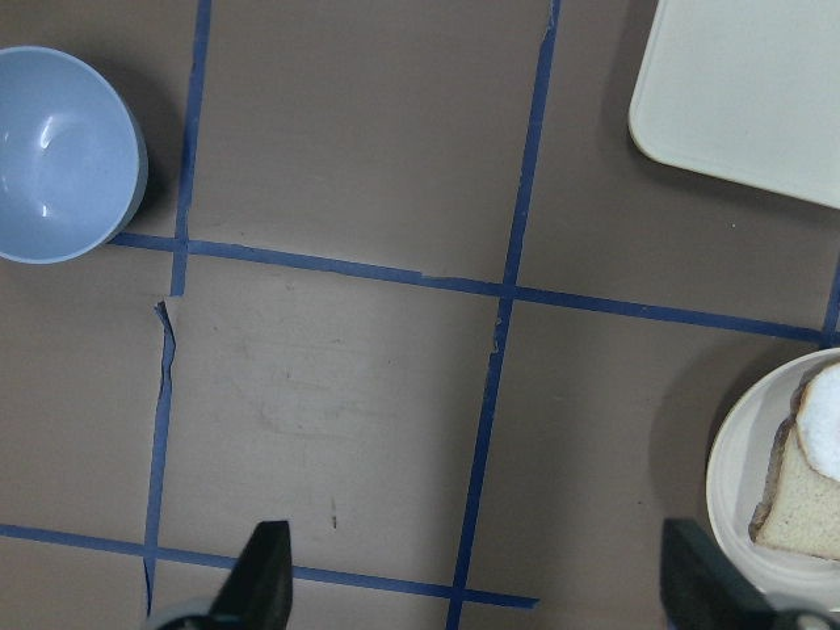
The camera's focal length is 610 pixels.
Q: Along the approach axis only, how far from the fingertips to the bread (centimeters)? No need to be exact.
A: 28 centimetres more.
Q: What direction, left or right, puts the gripper in line with the bread?
A: I'm going with right.
